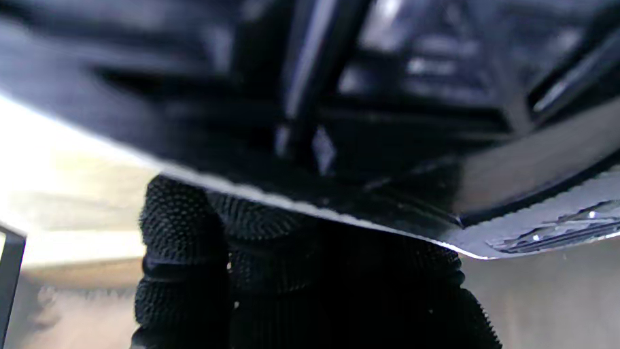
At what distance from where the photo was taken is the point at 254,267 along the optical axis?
8.5 centimetres

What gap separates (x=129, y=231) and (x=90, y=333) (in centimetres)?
26.6

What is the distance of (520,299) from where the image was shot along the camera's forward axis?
0.390 metres

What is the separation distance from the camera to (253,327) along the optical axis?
0.270 feet

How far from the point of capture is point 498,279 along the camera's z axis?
404 mm

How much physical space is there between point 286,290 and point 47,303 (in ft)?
1.965

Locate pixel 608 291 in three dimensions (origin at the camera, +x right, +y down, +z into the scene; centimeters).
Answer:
(31.9, 12.6, 36.6)

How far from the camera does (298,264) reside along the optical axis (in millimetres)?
87

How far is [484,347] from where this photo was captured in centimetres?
8.8

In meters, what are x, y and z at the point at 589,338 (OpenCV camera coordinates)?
(0.291, 0.171, 0.358)

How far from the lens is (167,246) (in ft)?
0.299

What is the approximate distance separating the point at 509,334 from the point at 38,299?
2.014 feet

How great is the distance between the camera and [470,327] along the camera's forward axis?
0.092 meters

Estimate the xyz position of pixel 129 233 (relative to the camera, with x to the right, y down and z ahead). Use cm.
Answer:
(-16.0, 5.3, 35.1)

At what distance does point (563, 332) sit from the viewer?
1.205 feet
